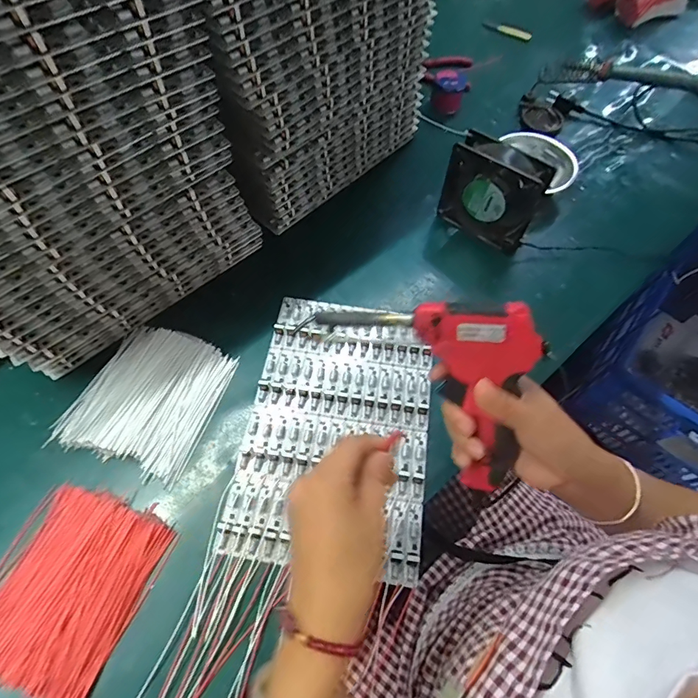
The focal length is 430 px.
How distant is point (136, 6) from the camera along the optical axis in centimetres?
30.9

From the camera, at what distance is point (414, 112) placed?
664 millimetres

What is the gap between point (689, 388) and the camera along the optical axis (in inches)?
48.38

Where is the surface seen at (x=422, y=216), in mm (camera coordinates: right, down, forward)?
(109, -198, 636)

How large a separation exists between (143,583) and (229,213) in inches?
15.43

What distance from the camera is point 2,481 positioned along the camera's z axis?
17.20 inches

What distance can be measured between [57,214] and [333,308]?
29.7cm

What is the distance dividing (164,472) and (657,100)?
0.951 meters

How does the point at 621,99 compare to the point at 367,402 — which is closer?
the point at 367,402

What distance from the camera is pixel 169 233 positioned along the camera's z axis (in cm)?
46.3

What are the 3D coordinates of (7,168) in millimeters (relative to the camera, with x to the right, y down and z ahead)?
(-262, -139, 327)

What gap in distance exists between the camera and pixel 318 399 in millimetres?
478

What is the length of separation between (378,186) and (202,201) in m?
0.351

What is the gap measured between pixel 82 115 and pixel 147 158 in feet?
0.224

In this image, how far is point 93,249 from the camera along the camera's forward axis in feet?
1.377

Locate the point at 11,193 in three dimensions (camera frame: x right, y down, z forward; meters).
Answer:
(-0.264, -0.122, 0.334)

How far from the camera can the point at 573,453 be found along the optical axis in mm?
324

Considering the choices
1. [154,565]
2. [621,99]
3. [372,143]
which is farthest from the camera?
[621,99]

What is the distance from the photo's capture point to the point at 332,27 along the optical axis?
1.437 ft

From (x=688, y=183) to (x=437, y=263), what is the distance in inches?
16.62

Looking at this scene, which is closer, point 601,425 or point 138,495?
point 138,495

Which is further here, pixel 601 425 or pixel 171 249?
pixel 601 425

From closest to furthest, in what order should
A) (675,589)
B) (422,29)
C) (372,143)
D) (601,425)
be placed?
1. (675,589)
2. (422,29)
3. (372,143)
4. (601,425)
